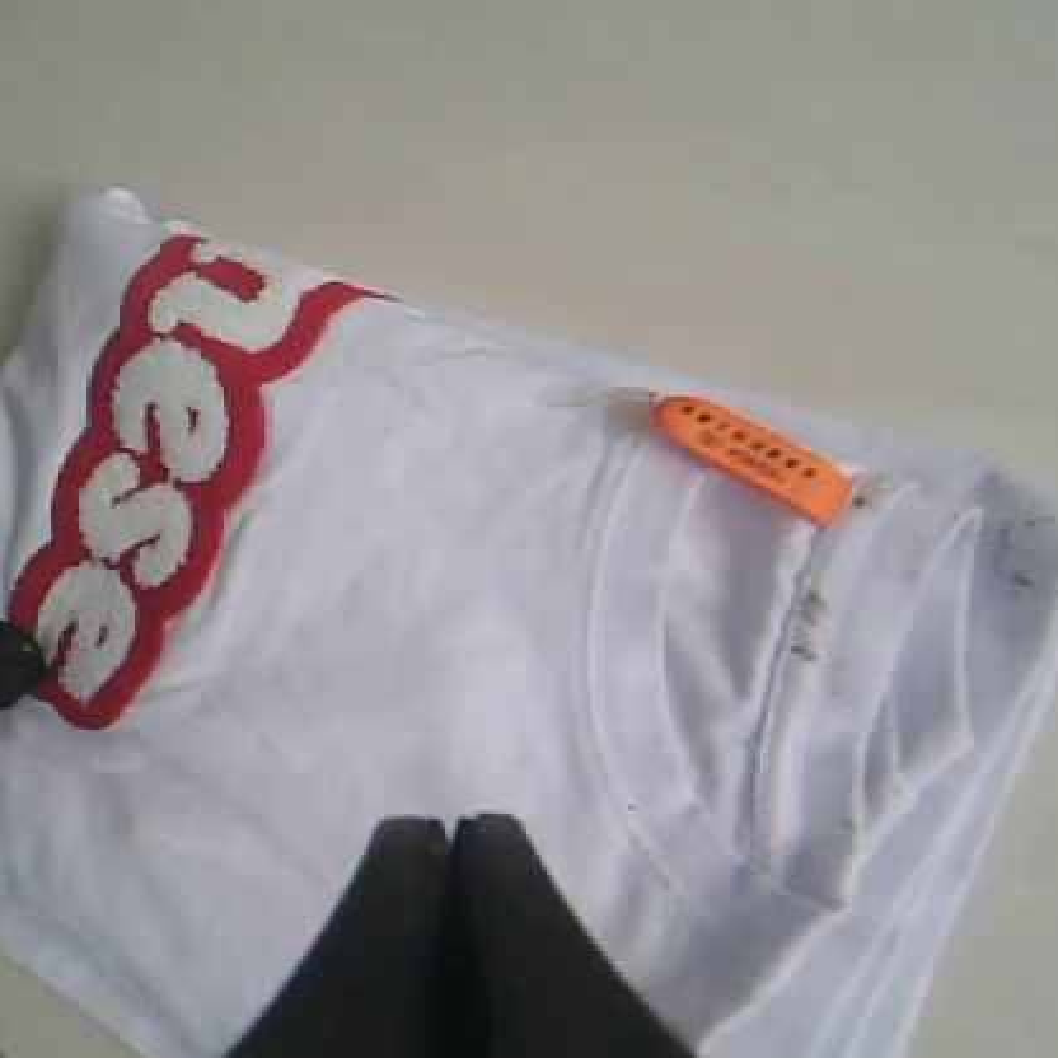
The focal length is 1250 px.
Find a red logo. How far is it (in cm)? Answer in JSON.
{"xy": [222, 319], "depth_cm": 41.3}
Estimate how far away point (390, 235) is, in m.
0.41
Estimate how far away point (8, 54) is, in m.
0.49
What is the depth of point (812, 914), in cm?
31.0
